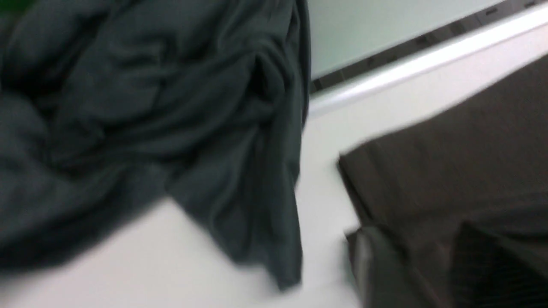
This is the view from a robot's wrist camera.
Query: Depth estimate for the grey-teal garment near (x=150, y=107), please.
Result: 7.2 inches
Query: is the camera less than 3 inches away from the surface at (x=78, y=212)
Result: No
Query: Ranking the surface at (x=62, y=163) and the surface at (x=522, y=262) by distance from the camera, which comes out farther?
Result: The surface at (x=62, y=163)
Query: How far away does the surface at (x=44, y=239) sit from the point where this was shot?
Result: 7.9 inches
